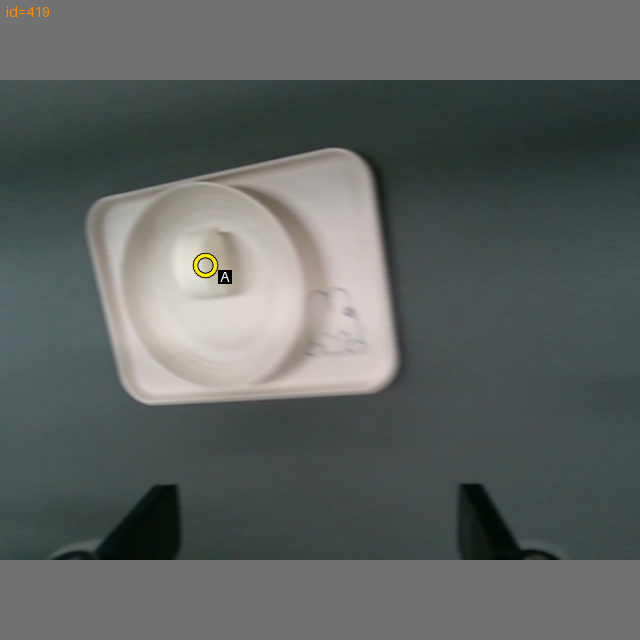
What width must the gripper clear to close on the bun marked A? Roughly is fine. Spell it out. sixty millimetres
